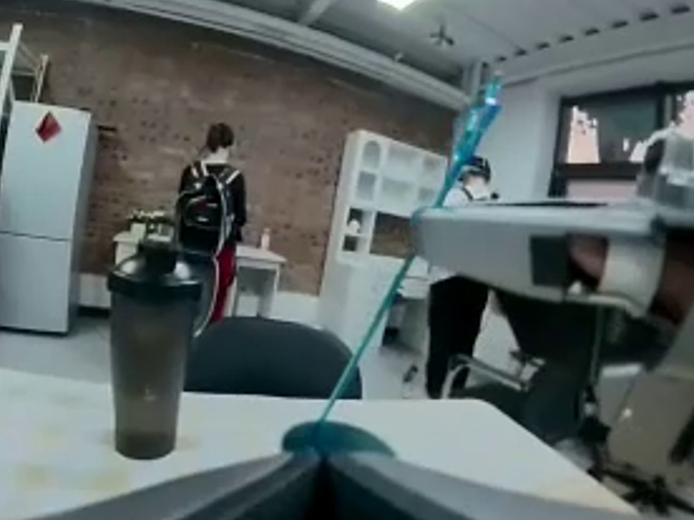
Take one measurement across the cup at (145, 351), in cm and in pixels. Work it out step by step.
True span: about 7.0 cm
Opposite edges: (111, 351), (187, 351)
Apparent span = 187 - 111 = 76 px
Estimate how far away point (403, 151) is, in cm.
335.9
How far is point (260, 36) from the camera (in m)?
2.778
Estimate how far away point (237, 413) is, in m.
0.465
